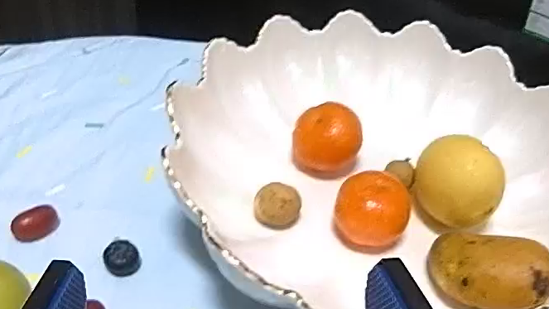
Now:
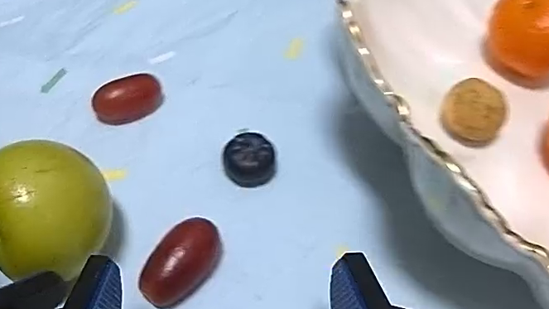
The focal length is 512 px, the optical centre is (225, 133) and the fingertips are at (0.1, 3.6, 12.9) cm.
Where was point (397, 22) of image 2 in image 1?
[219, 149]
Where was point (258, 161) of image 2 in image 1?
[127, 258]
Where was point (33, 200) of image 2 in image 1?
out of view
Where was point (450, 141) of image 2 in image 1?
[259, 228]
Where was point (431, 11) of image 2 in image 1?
[249, 133]
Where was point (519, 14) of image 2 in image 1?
[312, 128]
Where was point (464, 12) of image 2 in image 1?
[279, 127]
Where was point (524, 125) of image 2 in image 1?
[321, 208]
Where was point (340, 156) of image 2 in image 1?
[184, 249]
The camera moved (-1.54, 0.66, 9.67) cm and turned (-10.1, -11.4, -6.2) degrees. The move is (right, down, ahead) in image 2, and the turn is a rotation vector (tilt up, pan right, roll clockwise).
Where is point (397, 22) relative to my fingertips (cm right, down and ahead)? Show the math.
Match in image 1: (219, 149)
Lens distortion: too large to triangulate
Depth by eye ≈ 21.6 cm
Right of the camera ≈ 7.7 cm
Down from the camera ≈ -4.9 cm
From the fingertips = (right, down, depth) − fingertips = (7.7, -4.9, 21.6) − (0.1, 3.6, 12.9) = (7.6, -8.5, 8.7) cm
Is that point where the fingertips would close? no
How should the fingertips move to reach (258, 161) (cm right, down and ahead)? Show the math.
Match in image 1: (127, 258)
Lens distortion: too large to triangulate
Depth by eye ≈ 19.1 cm
Right of the camera = (x − centre x) × depth / focal length = (258 − 225) × 19.1 / 512 = 1.2 cm
Down from the camera = (y − centre y) × depth / focal length = (161 − 133) × 19.1 / 512 = 1.0 cm
From the fingertips = (right, down, depth) − fingertips = (1.2, 1.0, 19.1) − (0.1, 3.6, 12.9) = (1.1, -2.6, 6.2) cm
Is that point where the fingertips would close? no
